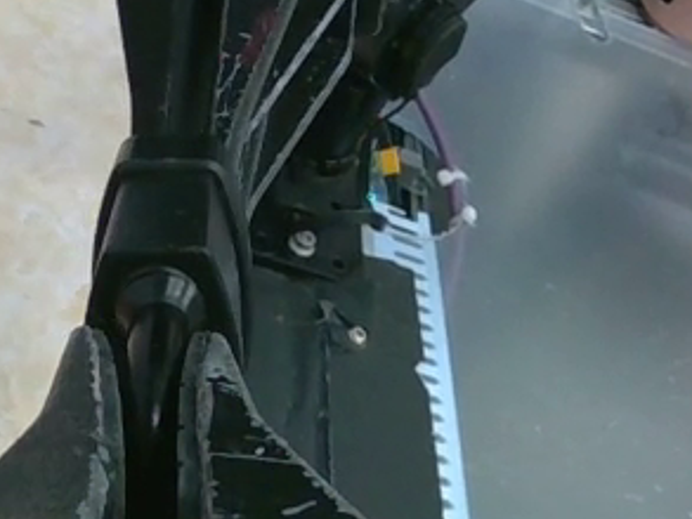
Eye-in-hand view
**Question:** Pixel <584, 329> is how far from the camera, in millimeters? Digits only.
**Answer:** 578

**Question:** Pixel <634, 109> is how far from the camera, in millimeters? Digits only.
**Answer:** 772

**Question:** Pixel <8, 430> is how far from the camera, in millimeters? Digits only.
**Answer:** 373

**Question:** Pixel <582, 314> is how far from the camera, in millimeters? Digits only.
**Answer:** 585

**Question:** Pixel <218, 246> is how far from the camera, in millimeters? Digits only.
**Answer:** 156

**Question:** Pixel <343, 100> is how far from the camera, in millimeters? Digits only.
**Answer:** 506

